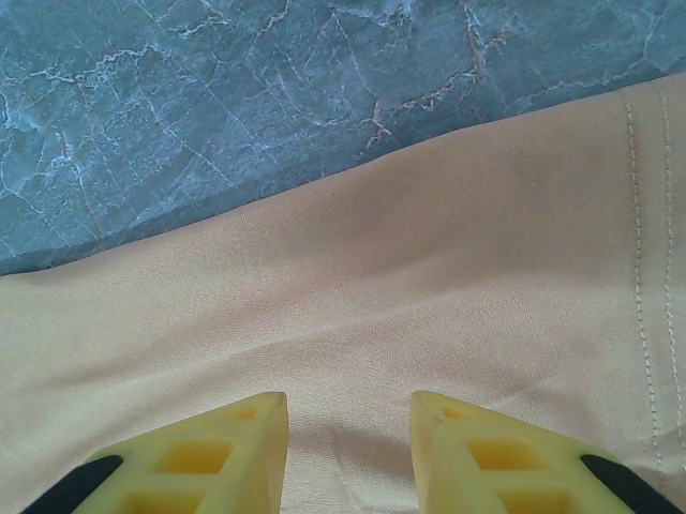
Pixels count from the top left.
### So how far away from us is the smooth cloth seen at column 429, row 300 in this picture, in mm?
133

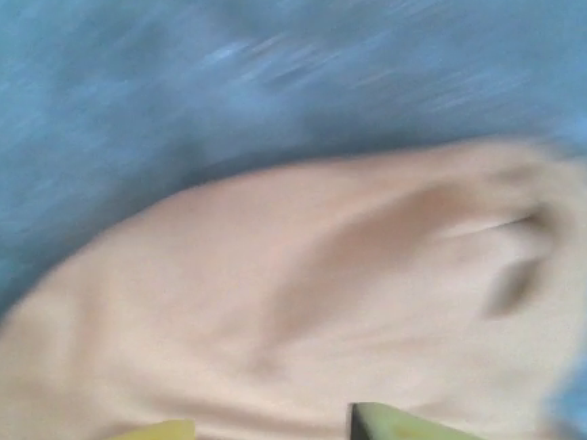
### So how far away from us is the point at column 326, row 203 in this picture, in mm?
153

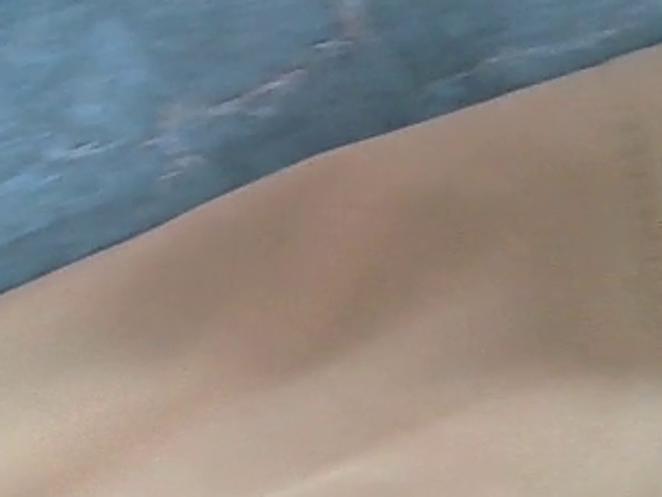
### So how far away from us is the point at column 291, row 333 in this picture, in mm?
130

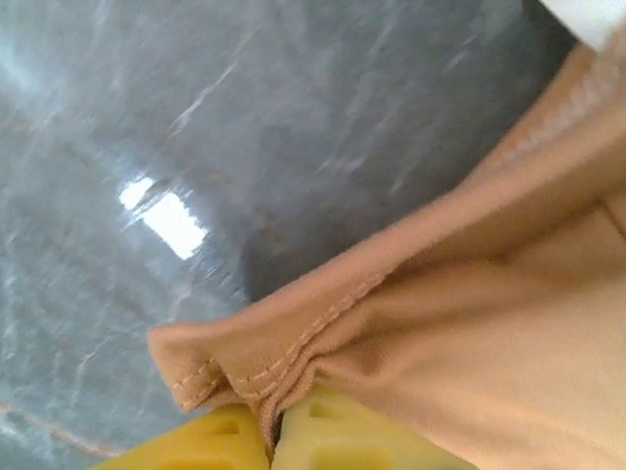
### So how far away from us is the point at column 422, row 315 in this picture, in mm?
100

